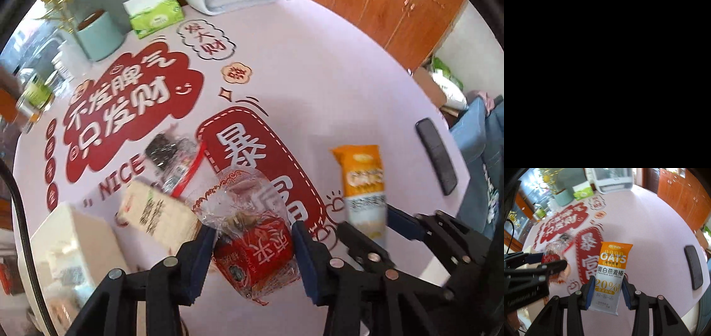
The depth at the orange-and-white oat stick packet at (611, 271) is 4 inches.
The estimated depth of point (584, 194) from the camera is 16 inches.
Point (556, 202) lies at roughly 16 inches from the camera.
Point (674, 252) sits 7 inches from the camera.
